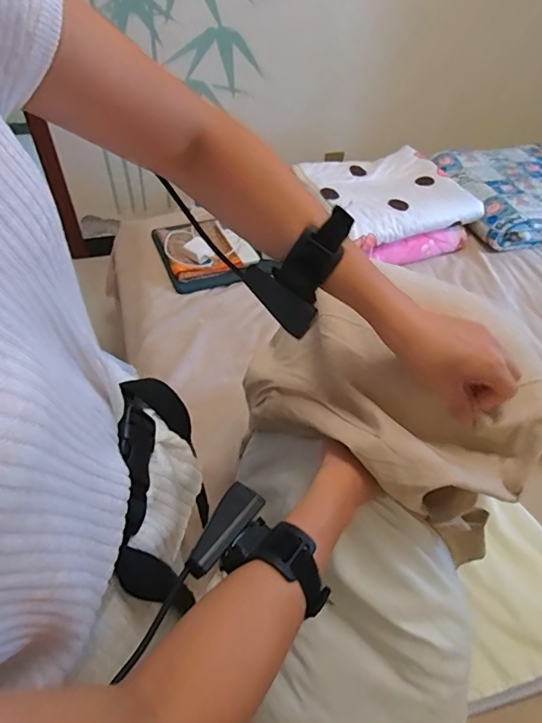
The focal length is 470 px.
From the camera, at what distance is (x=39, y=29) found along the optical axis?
0.227m

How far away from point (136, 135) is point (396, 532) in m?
0.409

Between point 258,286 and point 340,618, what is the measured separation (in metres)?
0.365

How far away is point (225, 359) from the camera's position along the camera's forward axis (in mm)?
991

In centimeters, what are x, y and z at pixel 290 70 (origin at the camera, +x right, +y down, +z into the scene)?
(7.0, -102.2, 159.6)

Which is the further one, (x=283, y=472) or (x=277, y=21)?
(x=277, y=21)

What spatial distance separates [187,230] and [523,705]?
112.3 cm

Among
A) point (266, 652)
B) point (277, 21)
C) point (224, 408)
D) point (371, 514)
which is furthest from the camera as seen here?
point (277, 21)

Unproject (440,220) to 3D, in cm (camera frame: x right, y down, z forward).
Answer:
(43.1, -35.9, 116.9)

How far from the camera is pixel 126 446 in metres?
0.339

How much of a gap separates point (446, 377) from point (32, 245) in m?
0.305

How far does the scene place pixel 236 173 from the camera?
0.346m

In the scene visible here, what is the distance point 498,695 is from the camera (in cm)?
63.0

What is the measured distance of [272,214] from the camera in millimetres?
356

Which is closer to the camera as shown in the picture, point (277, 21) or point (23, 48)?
point (23, 48)

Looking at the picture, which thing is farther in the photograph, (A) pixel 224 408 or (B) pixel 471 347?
(A) pixel 224 408

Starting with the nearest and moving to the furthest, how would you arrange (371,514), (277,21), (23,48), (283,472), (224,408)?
(23,48) < (371,514) < (283,472) < (224,408) < (277,21)

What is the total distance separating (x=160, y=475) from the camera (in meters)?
0.368

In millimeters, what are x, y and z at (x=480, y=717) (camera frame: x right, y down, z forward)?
(279, 473, 642)

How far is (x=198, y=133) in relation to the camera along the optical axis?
0.330m

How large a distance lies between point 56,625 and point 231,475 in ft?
2.090

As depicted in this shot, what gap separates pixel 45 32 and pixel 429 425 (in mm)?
404

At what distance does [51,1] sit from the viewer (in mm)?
229
